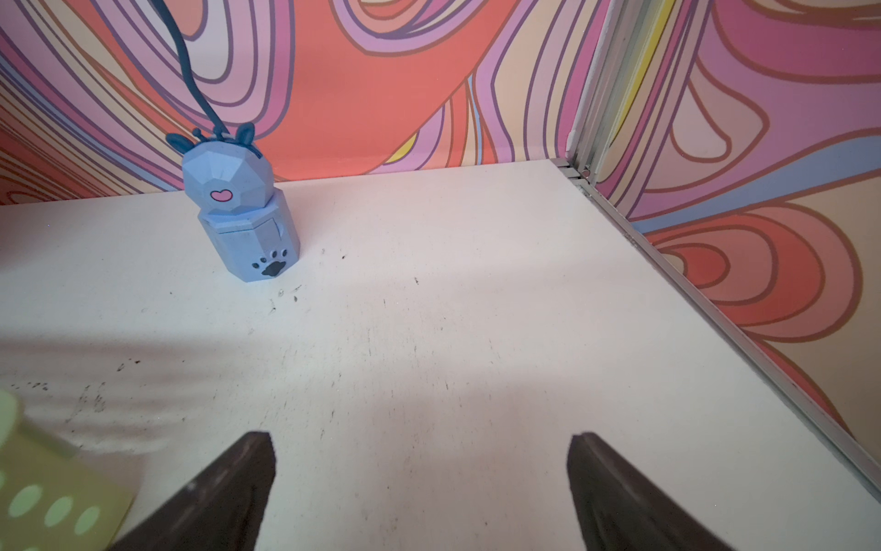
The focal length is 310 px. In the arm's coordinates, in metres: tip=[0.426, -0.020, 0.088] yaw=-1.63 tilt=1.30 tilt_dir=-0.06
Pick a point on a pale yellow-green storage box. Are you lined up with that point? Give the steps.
Pale yellow-green storage box: at (62, 506)
Where the gripper would land, going straight down: (427, 520)
Error right in the picture ≈ -0.143 m
Error up in the picture ≈ -0.005 m, ignoring height (the point only appears above the landing spot because of the viewpoint)
Picture right, in the arm's axes = (cos(yaw), sin(yaw)) = (cos(-1.63), sin(-1.63)) = (-0.059, -0.998)
Picture up, in the arm's axes = (-sin(yaw), cos(yaw)) = (0.998, -0.059)
Move = error right × picture right + error up × picture up = -0.143 × (-0.059, -0.998) + (-0.005) × (0.998, -0.059) = (0.003, 0.143) m
Goal = tip + move = (0.426, -0.020) + (0.003, 0.143) = (0.429, 0.123) m
Length of the move = √(0.003² + 0.143²) = 0.143 m
Lined up (within 0.02 m)? 0.143 ≥ 0.02, so no
